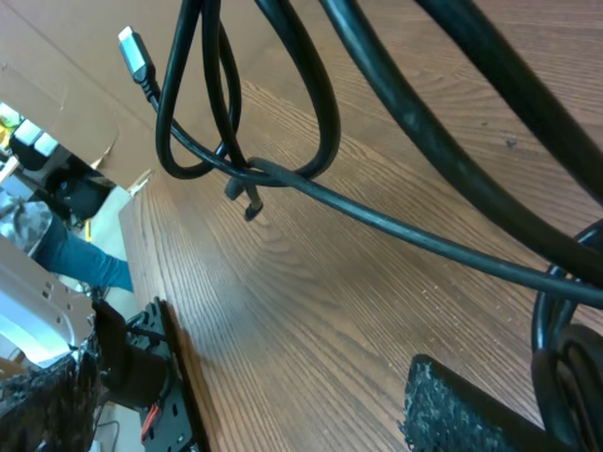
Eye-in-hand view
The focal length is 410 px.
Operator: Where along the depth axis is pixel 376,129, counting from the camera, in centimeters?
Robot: Somewhere near 54.3 centimeters.
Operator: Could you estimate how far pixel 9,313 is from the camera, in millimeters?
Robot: 325 millimeters, roughly.
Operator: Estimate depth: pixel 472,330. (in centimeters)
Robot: Roughly 34.5 centimeters from the viewpoint.
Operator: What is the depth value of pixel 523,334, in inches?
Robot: 12.7 inches, roughly.
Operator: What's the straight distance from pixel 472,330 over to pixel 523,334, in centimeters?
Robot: About 3.5 centimeters.
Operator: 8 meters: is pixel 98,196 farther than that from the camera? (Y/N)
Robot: N
